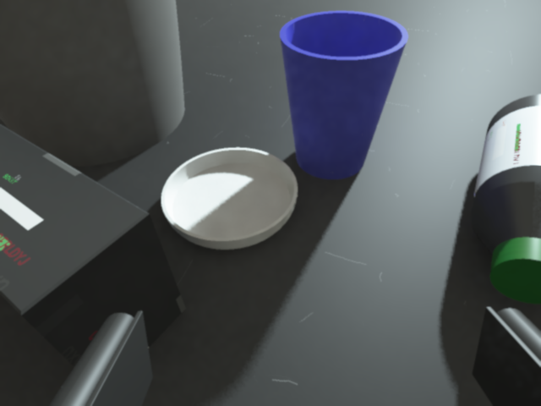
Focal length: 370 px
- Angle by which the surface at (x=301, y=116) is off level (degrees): 83°
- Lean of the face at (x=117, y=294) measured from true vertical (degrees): 0°
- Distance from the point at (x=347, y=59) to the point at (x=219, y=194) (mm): 116mm
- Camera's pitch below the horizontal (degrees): 45°
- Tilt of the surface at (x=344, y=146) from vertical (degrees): 7°
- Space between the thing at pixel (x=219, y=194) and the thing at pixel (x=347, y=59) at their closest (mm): 14mm
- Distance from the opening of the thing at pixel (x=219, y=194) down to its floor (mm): 10mm
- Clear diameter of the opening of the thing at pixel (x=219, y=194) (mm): 82mm
